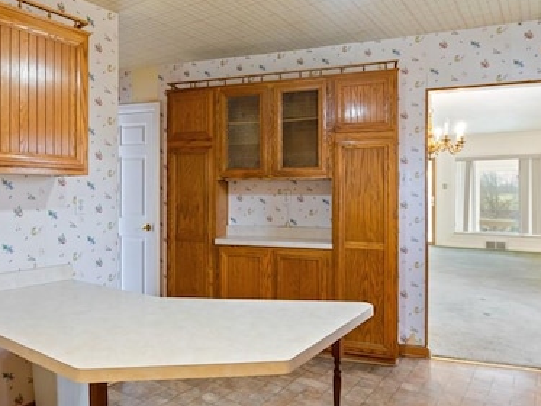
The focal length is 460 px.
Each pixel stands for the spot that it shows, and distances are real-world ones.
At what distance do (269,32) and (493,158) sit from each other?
777 cm

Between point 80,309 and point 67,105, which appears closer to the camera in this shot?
point 80,309

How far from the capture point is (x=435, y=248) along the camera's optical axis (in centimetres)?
1052

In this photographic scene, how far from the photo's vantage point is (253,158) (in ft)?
12.5

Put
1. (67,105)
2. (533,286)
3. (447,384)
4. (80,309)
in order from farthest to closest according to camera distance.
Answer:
(533,286) → (447,384) → (67,105) → (80,309)

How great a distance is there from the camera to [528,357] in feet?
12.6

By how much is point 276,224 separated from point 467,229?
7628 millimetres

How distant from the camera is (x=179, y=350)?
1.40 meters

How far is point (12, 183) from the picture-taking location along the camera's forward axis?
236cm

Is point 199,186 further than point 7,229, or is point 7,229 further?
point 199,186

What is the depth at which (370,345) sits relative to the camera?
141 inches

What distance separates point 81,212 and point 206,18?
1611 millimetres

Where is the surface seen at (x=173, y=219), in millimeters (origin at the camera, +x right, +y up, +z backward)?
(-862, -147, -3972)

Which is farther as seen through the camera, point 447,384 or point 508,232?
point 508,232

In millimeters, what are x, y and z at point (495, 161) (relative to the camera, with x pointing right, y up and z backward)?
(4441, 827, -10078)

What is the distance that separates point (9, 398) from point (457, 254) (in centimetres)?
887

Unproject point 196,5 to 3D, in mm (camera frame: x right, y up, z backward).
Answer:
(-496, 1296, -3010)

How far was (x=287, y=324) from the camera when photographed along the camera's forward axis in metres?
1.72

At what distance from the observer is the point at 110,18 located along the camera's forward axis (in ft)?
9.87

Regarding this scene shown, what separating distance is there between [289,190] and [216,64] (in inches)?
53.7

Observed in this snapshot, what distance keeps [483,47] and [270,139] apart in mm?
1674

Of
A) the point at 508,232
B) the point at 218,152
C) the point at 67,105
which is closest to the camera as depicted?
the point at 67,105

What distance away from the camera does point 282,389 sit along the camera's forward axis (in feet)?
9.83
